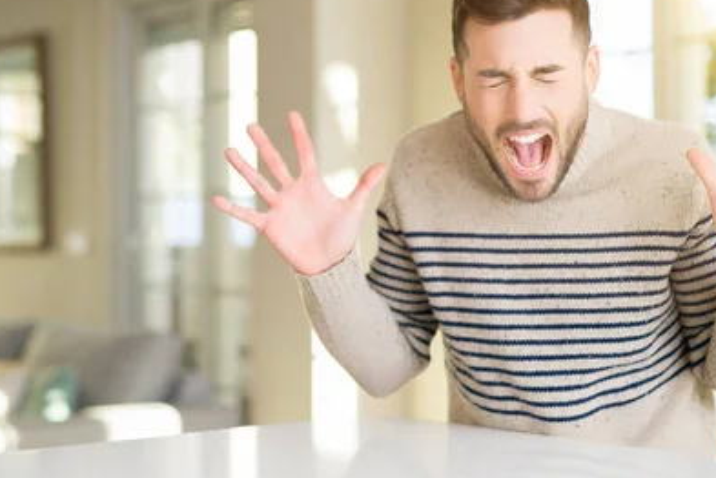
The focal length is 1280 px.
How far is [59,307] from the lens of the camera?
6376 millimetres

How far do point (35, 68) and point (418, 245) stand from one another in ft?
16.8

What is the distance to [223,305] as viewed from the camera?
5.50 meters

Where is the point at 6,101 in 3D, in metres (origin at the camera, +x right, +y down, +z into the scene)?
(-1.85, -0.72, 6.78)

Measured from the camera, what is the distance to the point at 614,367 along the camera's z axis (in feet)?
5.44

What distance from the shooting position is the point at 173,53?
226 inches

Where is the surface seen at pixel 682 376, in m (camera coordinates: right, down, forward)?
(0.43, 0.18, 1.70)

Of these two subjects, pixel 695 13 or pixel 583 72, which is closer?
pixel 583 72

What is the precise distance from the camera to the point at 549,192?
1.68 meters

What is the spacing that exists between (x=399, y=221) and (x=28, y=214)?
510 cm

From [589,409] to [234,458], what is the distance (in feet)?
1.59

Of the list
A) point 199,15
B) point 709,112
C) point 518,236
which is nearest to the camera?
point 518,236

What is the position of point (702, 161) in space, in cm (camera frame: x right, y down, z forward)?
(40, -9, 147)

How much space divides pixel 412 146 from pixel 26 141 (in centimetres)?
506

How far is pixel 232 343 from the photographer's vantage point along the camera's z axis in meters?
5.46

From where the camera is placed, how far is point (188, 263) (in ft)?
18.7

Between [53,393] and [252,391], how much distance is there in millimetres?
689

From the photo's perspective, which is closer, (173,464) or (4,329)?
(173,464)

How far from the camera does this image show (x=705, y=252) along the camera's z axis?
1634 mm

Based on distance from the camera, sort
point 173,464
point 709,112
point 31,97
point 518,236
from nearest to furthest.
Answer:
1. point 173,464
2. point 518,236
3. point 709,112
4. point 31,97

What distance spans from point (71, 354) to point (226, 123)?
118 cm

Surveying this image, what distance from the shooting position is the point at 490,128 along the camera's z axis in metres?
1.62

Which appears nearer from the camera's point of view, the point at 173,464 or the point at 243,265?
the point at 173,464
